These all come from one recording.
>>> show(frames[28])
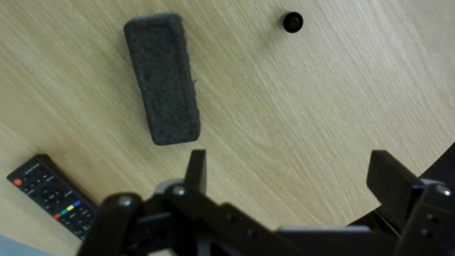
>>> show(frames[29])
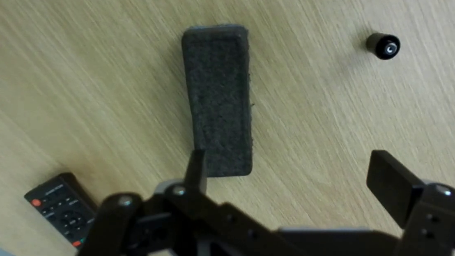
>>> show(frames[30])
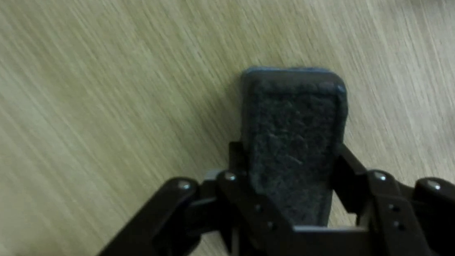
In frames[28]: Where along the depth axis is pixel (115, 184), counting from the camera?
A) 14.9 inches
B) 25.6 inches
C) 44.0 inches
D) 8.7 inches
A)
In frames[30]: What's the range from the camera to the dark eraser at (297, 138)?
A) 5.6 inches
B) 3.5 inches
A)
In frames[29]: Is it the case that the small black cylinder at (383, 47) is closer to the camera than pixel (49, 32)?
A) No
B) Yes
B)
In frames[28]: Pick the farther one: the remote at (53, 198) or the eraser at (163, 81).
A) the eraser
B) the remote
B)
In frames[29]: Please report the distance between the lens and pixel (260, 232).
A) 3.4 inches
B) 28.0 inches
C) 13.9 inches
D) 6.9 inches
A)
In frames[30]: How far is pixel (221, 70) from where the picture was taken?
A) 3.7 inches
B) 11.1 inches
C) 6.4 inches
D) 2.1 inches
C)
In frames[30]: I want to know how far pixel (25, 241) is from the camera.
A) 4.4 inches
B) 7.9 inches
B)
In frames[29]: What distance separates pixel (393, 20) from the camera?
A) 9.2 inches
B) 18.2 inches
A)
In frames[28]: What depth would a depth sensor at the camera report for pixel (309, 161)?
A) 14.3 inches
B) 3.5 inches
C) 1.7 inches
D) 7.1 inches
A)
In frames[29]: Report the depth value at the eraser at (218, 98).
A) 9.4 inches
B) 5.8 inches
A)
